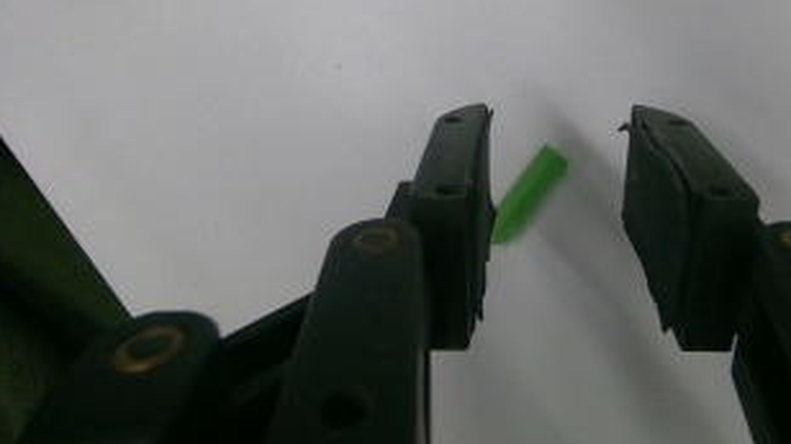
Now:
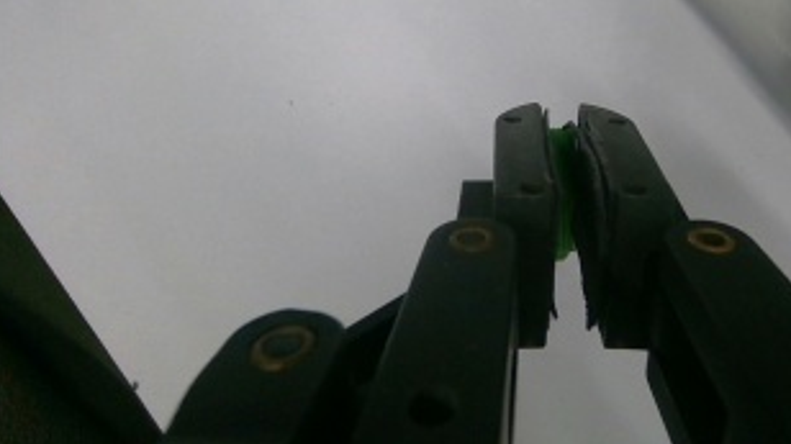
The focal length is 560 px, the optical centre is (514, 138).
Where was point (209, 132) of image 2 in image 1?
[254, 101]
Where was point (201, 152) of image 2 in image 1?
[246, 124]
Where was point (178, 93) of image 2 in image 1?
[219, 61]
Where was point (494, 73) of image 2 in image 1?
[566, 25]
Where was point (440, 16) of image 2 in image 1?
out of view
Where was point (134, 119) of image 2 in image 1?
[174, 90]
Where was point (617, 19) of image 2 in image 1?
out of view
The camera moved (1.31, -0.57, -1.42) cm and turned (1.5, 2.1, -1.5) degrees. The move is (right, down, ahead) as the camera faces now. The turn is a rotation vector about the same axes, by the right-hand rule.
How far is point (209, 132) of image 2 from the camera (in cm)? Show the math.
In image 1: (254, 101)
Lens distortion: small
Corrected for the turn = (254, 101) rotated by (-1.5, -2.1, 1.5) degrees = (230, 108)
Parallax in y = 108 − 132 = -24 px
Pixels from centre = 108 − 138 = -30 px
Depth = (focal length × move down − pixels from centre × move ahead) ÷ parallax = (560 × (-0.57) − (-30) × (-1.42)) ÷ (-24) = (-319.2 − 42.6) ÷ (-24) = -361.8 ÷ (-24) = 15.1 cm
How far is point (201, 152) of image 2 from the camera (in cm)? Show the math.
In image 1: (246, 124)
Lens distortion: small
Corrected for the turn = (246, 124) rotated by (-1.5, -2.1, 1.5) degrees = (221, 131)
Parallax in y = 131 − 152 = -21 px
Pixels from centre = 131 − 138 = -7 px
Depth = (focal length × move down − pixels from centre × move ahead) ÷ parallax = (560 × (-0.57) − (-7) × (-1.42)) ÷ (-21) = (-319.2 − 9.94) ÷ (-21) = -329.14 ÷ (-21) = 15.7 cm
